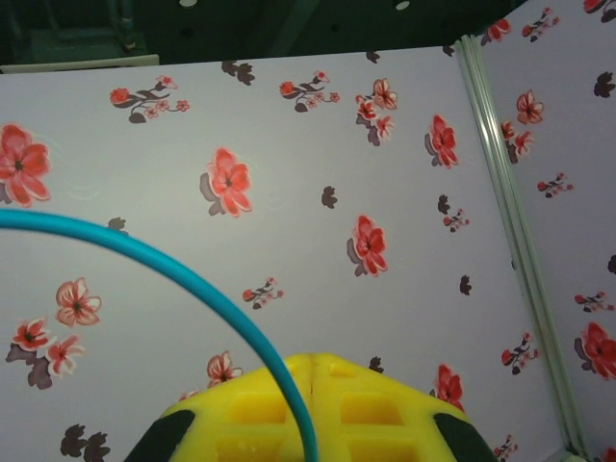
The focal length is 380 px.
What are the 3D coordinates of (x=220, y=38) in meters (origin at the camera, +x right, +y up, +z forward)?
(-0.882, 1.940, 3.803)

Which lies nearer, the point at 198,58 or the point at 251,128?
the point at 251,128

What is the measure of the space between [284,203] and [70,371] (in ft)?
1.337

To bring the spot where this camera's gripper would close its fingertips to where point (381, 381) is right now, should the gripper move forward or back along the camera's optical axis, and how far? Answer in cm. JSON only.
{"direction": "back", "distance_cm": 2.1}

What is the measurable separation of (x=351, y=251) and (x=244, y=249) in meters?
0.202

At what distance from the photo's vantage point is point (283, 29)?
131.67 inches

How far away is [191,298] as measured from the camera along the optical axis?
596mm

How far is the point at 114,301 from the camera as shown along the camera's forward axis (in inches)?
21.84

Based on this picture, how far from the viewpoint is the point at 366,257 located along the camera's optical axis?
721mm

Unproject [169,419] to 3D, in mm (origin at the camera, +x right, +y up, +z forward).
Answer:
(-23, -31, 62)

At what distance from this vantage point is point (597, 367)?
2.525ft

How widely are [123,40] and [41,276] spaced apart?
258.8 cm

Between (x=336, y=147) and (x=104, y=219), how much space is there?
1.375 feet

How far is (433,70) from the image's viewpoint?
835 mm

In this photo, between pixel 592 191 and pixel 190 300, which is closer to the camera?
pixel 190 300

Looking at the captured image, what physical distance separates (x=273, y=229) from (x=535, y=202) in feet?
1.873

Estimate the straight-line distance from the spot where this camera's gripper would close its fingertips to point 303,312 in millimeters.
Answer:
579

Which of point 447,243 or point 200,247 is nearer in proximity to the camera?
point 200,247

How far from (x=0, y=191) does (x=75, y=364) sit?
262 mm

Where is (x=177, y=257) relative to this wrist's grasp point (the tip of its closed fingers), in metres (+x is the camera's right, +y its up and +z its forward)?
(-0.208, -0.013, 0.503)

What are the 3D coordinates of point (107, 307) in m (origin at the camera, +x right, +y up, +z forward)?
(-0.294, -0.113, 0.550)

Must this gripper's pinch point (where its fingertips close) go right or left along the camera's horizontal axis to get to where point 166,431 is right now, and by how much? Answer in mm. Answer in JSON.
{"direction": "left", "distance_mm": 23}

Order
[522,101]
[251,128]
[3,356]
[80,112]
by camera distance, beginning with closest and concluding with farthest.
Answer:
[3,356]
[80,112]
[251,128]
[522,101]

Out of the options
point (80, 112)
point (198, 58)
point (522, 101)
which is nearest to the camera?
point (80, 112)

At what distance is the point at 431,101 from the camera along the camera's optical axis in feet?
2.699

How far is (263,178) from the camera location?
664mm

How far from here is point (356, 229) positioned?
0.720 meters
